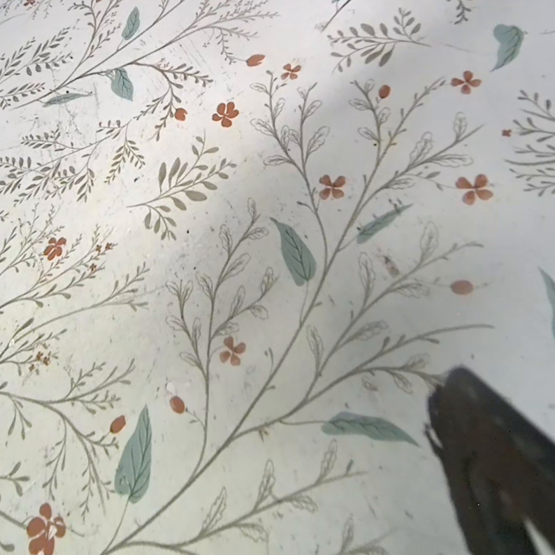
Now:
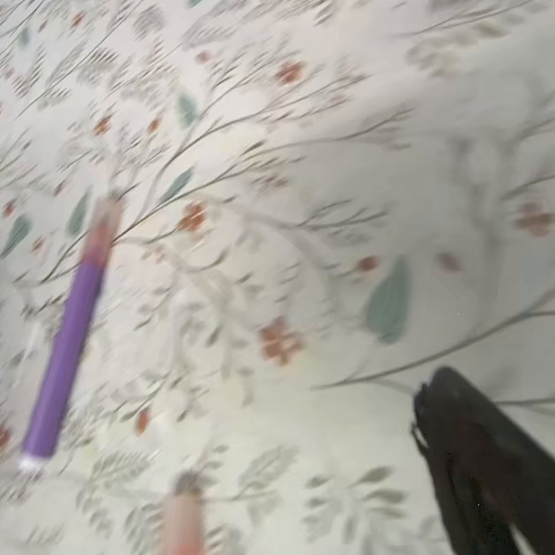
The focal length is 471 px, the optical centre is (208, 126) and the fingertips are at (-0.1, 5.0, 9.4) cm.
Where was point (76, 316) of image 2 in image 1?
out of view
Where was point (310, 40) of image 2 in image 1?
[72, 215]
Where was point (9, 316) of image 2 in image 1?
out of view
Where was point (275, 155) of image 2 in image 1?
[42, 331]
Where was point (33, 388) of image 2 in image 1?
out of view
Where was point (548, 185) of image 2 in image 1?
[240, 319]
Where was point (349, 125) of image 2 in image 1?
[103, 291]
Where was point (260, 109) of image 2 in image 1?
[29, 287]
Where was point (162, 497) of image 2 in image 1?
out of view
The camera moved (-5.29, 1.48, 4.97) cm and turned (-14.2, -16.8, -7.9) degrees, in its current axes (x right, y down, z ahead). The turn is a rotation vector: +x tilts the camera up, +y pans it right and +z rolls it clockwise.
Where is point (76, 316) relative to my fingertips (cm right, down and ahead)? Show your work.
In image 1: out of view, so can't triangulate
Estimated depth ~ 25.7 cm
Right of the camera ~ -7.2 cm
Down from the camera ~ 9.7 cm
Offset = (right, down, depth) - fingertips = (-7.2, 9.7, 25.7) - (-0.1, 5.0, 9.4) = (-7.1, 4.7, 16.3) cm
Between the fingers? no
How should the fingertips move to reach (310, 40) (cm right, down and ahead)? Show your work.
In image 1: (72, 215)
Lens distortion: small
Without the rotation = (72, 215) rotated by (14.2, 16.8, 7.9) degrees = (212, 86)
Shift in x = 212 - 310 = -98 px
Pixels from centre = 212 - 208 = 4 px
Depth = (focal length * move right - pixels from centre * move ahead) / shift = (471 * (-5.29) - 4 * 4.97) / (-98) = (-2491.59 - 19.88) / (-98) = -2511.47 / (-98) = 25.6 cm
Right of the camera ~ 5.6 cm
Down from the camera ~ -4.4 cm
Offset = (right, down, depth) - fingertips = (5.6, -4.4, 25.6) - (-0.1, 5.0, 9.4) = (5.7, -9.4, 16.2) cm
Between the fingers? no
